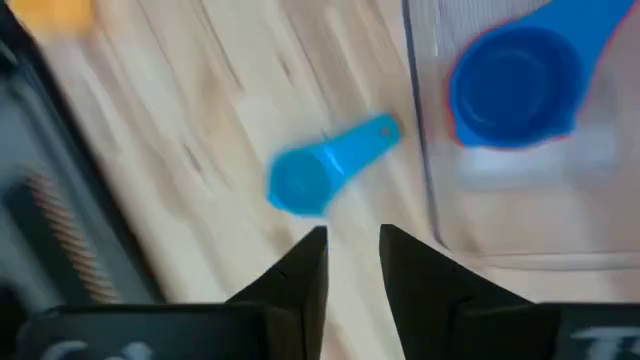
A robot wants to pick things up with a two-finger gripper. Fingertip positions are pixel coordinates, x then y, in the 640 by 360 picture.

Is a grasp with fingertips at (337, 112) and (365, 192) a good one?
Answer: Yes

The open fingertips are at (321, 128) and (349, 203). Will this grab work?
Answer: Yes

